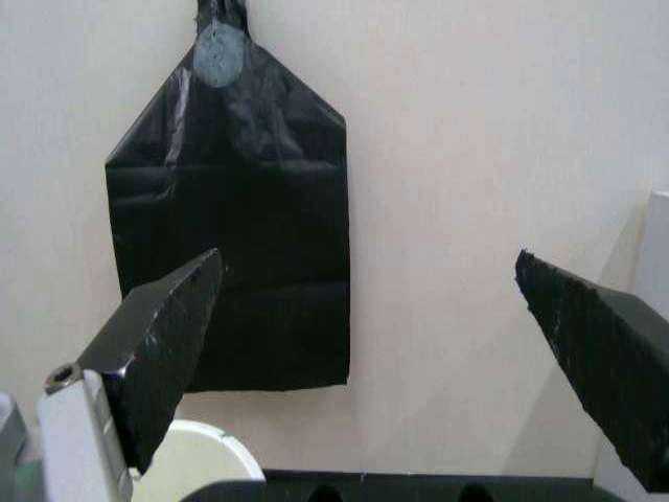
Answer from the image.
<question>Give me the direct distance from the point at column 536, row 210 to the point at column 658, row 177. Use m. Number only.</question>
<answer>0.157</answer>
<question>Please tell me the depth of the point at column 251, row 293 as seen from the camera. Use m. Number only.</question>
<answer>0.462</answer>
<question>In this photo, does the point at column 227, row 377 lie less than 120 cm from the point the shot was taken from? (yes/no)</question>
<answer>yes</answer>
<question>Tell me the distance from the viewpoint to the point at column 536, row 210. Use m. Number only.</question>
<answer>0.472</answer>
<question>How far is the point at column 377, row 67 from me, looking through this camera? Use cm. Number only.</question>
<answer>44.5</answer>
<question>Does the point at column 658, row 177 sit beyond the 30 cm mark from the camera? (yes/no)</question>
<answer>yes</answer>
